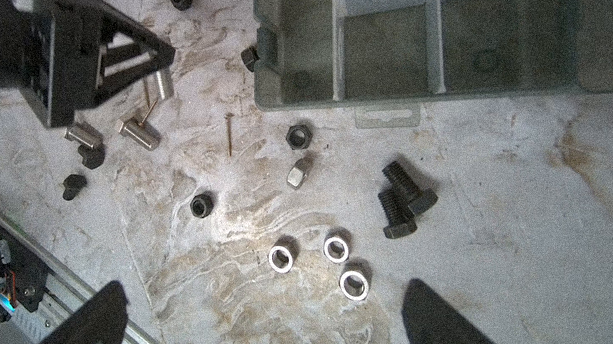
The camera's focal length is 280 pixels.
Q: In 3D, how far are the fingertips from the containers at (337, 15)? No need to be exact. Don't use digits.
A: eighteen centimetres
